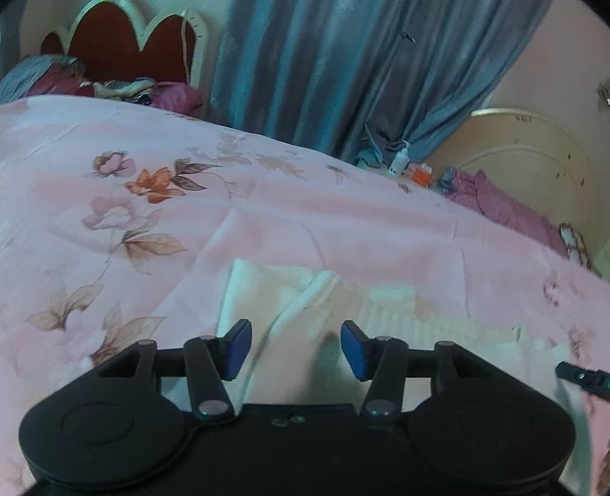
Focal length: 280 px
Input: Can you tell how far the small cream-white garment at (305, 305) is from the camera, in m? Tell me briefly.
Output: Estimated at 0.172 meters.
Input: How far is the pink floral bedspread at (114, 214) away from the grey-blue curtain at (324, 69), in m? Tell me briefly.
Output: I get 1.256 meters.
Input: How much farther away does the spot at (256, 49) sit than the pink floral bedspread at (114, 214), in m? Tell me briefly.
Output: 0.828 meters behind.
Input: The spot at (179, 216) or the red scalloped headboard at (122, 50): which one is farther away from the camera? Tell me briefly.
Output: The red scalloped headboard at (122, 50) sits farther back.
